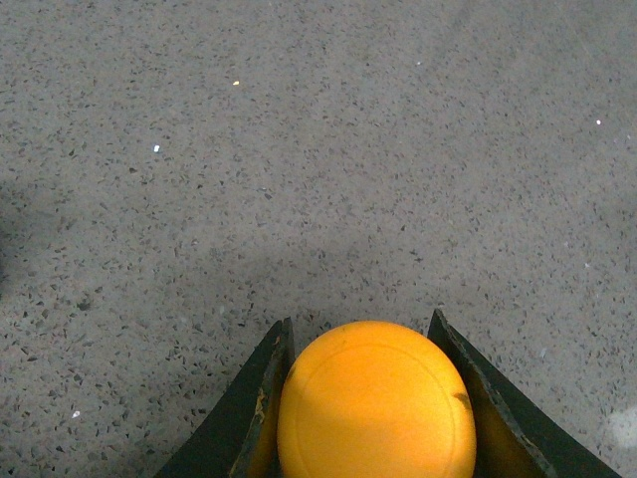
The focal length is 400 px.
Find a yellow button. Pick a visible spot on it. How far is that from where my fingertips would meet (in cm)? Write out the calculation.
Where the fingertips would meet: pixel (352, 328), depth ≈ 10.2 cm
Yellow button: pixel (376, 405), depth ≈ 7.2 cm
Forward = object depth − fingertip depth = 7.2 − 10.2 = -3.0 cm
Right of the fingertips ≈ 0.2 cm
Down from the fingertips ≈ 0.8 cm
Distance = √(forward² + right² + down²) = √((-3.0)² + 0.2² + 0.8²) = 3.1 cm
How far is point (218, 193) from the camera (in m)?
0.187
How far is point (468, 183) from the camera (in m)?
0.225
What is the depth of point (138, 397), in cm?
14.2
